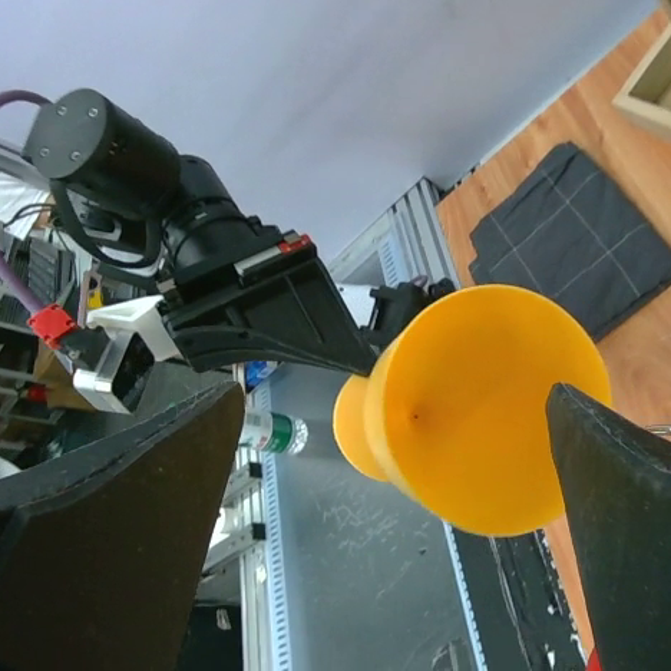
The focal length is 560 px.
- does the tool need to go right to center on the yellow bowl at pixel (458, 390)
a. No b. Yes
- b
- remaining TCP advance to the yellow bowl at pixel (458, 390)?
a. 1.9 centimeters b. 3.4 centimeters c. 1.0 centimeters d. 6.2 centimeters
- b
